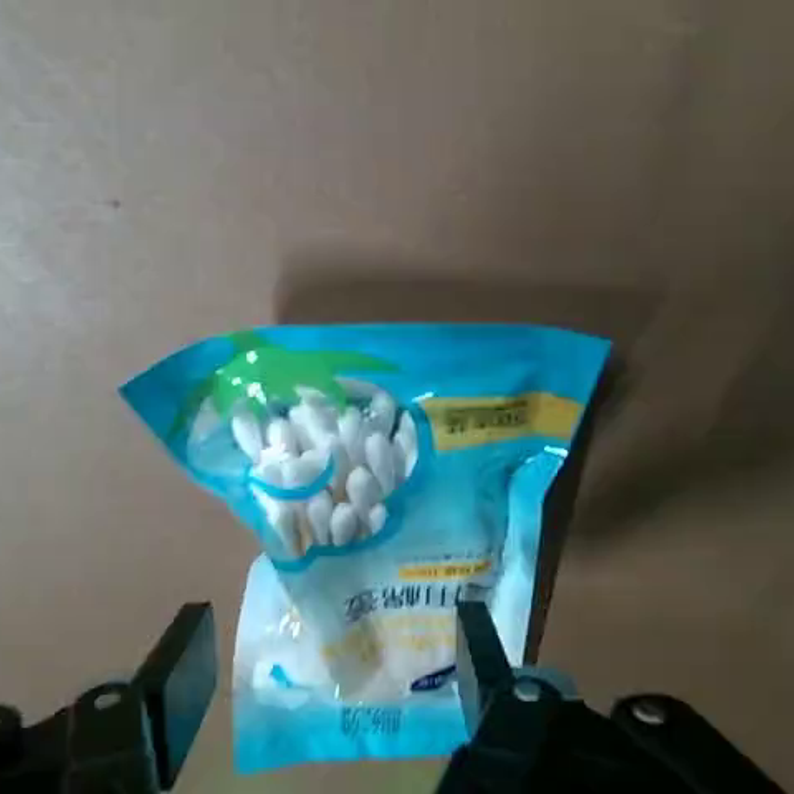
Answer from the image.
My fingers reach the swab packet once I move 12 mm right, 43 mm up and 12 mm back.
